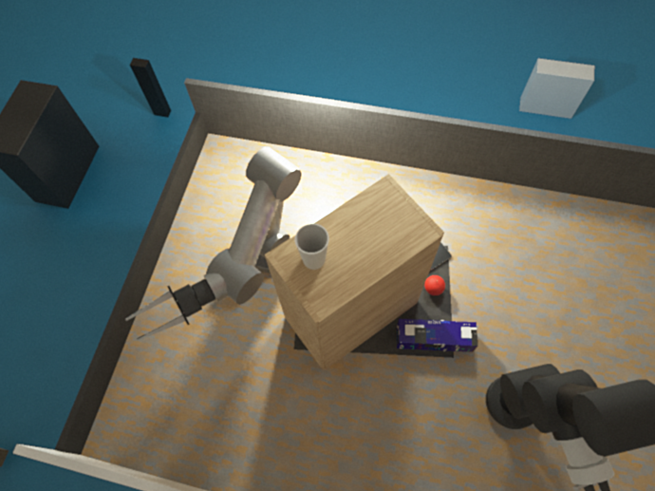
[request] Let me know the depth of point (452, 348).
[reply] 150 cm.
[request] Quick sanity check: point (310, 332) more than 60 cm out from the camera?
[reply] Yes.
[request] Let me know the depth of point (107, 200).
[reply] 274 cm.
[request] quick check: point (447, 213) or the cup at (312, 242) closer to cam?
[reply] The cup at (312, 242).
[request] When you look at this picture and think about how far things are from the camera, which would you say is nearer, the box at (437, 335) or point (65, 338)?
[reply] The box at (437, 335).
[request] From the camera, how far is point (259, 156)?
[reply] 134 cm.
